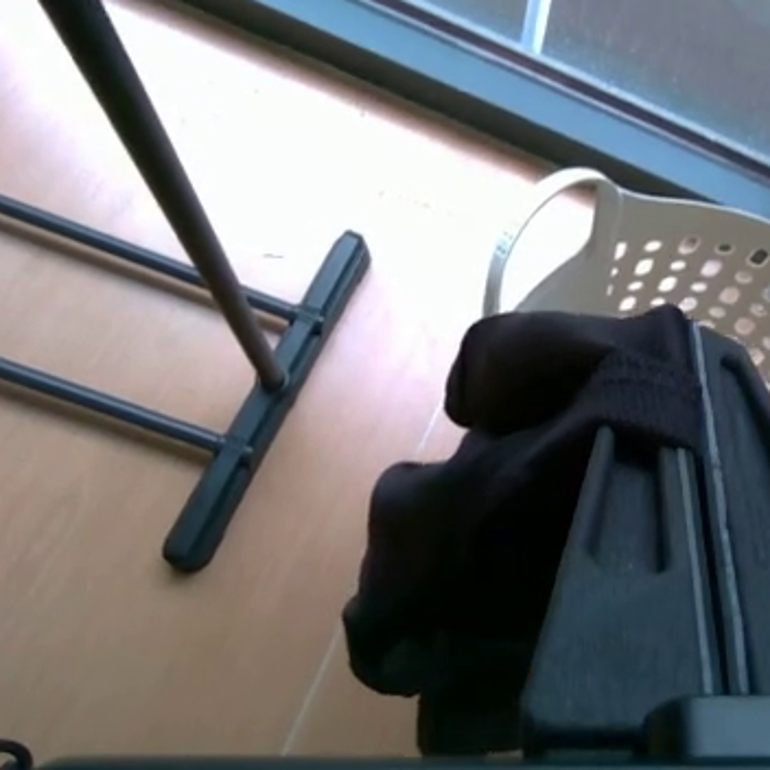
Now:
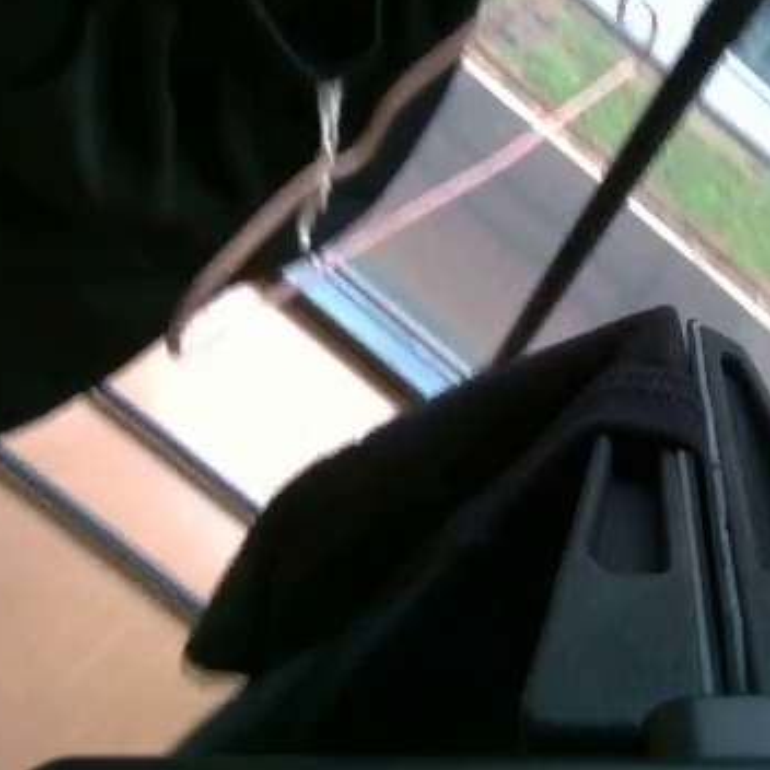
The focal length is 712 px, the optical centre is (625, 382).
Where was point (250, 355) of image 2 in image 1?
[237, 110]
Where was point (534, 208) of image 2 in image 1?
out of view
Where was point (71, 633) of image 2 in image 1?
[165, 405]
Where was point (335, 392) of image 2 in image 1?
[341, 128]
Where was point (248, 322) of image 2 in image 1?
[222, 76]
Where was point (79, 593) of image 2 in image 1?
[158, 370]
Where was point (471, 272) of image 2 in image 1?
out of view
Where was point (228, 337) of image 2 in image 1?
[208, 97]
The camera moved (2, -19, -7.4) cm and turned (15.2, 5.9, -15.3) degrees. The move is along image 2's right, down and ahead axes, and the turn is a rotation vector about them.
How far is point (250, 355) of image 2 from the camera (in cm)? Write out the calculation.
Match in image 1: (237, 110)
Lens distortion: small
With the camera's turn undone = (237, 110) rotated by (-15.2, -5.9, 15.3) degrees = (235, 202)
Parallax in y = 202 - 355 = -153 px
Pixels from centre = 202 - 382 = -180 px
Depth = (focal length * move down - pixels from centre * move ahead) / parallax = (712 * (-19) - (-180) * (-7.4)) / (-153) = (-13528 - 1332) / (-153) = -14860 / (-153) = 97.1 cm
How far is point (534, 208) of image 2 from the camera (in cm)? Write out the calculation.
Match in image 1: out of view, so can't triangulate
Depth by eye: about 84.4 cm
